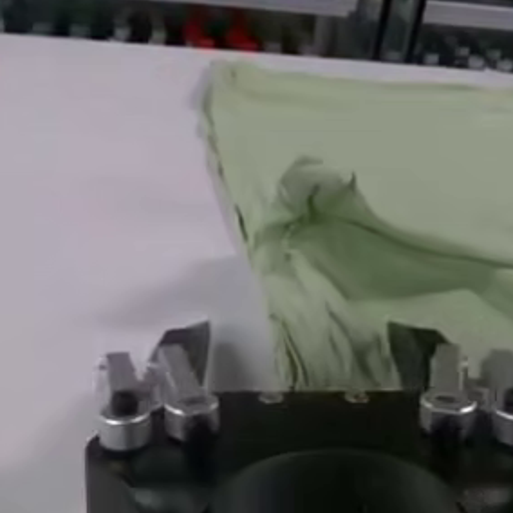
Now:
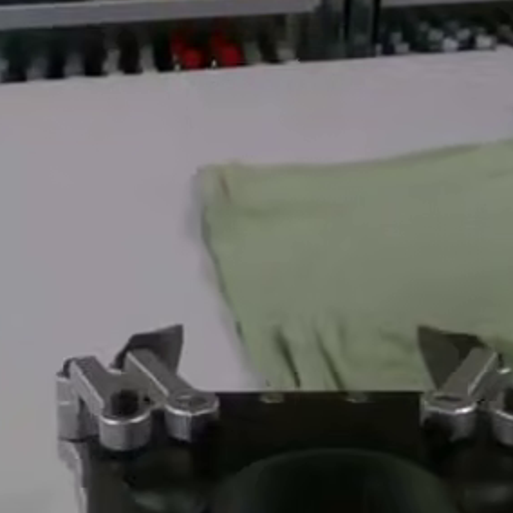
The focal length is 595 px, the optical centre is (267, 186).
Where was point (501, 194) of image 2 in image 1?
out of view
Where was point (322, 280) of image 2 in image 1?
[314, 354]
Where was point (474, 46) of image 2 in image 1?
out of view
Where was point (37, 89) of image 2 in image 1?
out of view
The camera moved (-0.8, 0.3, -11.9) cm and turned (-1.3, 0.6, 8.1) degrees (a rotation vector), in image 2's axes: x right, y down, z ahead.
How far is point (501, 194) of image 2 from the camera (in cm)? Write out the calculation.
Same point in image 1: out of view, so can't triangulate
Depth ≈ 45.1 cm
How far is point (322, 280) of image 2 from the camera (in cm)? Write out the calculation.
Same point in image 1: (314, 354)
Lens distortion: small
Without the rotation = (314, 354) rotated by (1.3, -0.6, -8.1) degrees = (330, 332)
Disparity in y = 332 - 280 = 52 px
Pixels from centre = 332 - 186 = 146 px
Depth = (focal length * move down - pixels from centre * move ahead) / disparity = (595 * 0.3 - 146 * (-11.9)) / 52 = (178.5 - (-1737.4)) / 52 = 1915.9 / 52 = 36.8 cm
